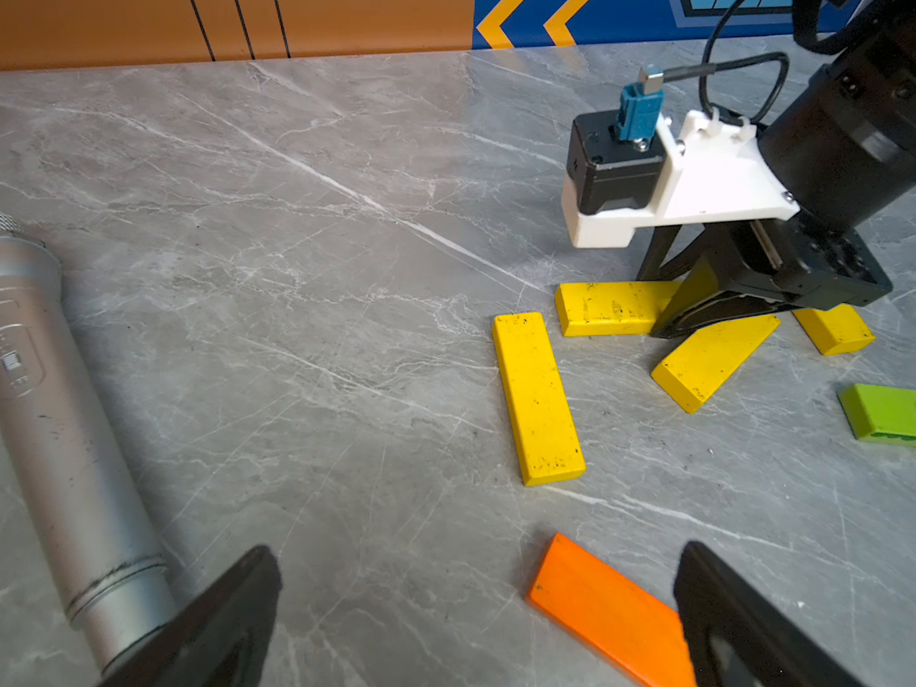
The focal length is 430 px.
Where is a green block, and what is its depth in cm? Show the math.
Pixel: (892, 416)
Endpoints: (902, 445), (909, 390)
Size in the image = sqrt((909 - 902)^2 + (445 - 390)^2) = 55 px
Physical size: about 3.2 cm
Distance from the camera = focal length * physical size / size in the image = 430 * 3.2 / 55 = 25.0 cm
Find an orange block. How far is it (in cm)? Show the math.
Pixel: (585, 595)
Endpoints: (603, 657), (650, 594)
Size in the image = sqrt((650 - 603)^2 + (657 - 594)^2) = 79 px
Physical size: about 3.1 cm
Distance from the camera = focal length * physical size / size in the image = 430 * 3.1 / 79 = 16.9 cm
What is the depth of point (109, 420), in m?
0.217
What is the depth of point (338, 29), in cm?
45.5
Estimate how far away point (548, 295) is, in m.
0.287
